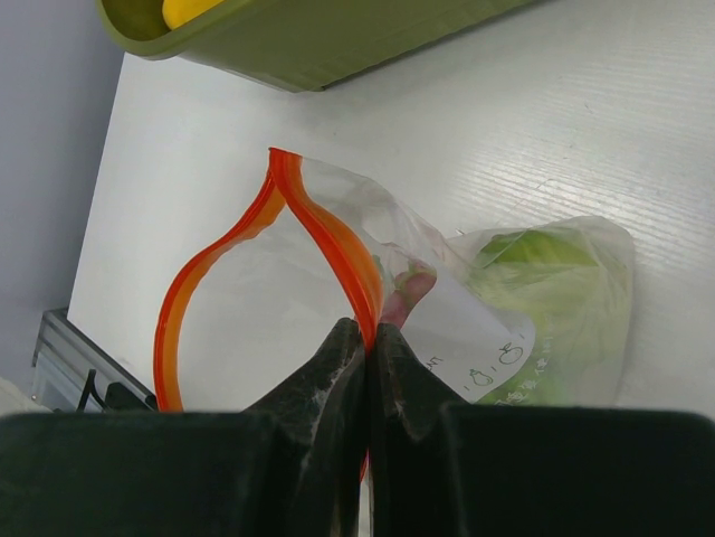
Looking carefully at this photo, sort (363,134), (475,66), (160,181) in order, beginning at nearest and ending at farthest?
(475,66) < (363,134) < (160,181)

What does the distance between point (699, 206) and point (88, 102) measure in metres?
0.664

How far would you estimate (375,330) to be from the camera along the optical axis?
126 millimetres

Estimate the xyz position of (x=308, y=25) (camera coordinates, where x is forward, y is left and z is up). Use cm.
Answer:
(30.8, 3.1, 15.6)

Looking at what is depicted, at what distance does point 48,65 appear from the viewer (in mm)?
568

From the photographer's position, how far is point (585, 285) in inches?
11.91

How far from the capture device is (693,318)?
289mm

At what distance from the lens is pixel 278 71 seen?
369 millimetres

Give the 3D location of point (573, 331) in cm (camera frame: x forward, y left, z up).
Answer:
(30.5, -14.0, -4.1)

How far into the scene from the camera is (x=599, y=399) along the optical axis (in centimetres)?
31.0

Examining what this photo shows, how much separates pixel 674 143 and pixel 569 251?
0.092 m

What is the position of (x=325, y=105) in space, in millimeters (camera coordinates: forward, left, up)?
(439, 29, 148)

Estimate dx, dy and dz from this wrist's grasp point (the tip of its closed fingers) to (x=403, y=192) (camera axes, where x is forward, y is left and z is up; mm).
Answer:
(249, -36, 80)

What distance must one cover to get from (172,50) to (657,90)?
30.8cm

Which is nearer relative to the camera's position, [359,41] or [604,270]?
[604,270]

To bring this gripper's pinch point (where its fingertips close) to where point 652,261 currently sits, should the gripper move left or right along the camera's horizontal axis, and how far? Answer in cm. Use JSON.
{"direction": "right", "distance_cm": 18.7}

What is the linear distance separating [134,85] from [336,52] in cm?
35.1

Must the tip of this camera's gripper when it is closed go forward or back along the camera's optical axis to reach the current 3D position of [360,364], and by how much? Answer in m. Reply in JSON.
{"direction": "back", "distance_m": 0.044}

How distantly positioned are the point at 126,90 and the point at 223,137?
0.620 feet

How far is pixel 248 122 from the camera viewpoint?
49.0 centimetres

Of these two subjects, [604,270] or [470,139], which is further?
[470,139]

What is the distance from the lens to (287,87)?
1.342 ft

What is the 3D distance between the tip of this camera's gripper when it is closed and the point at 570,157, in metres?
0.248

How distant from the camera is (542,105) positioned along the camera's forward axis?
1.108 ft

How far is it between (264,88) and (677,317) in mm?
404

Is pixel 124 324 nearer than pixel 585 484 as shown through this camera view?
No

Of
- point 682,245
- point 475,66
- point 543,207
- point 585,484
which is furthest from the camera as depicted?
point 475,66
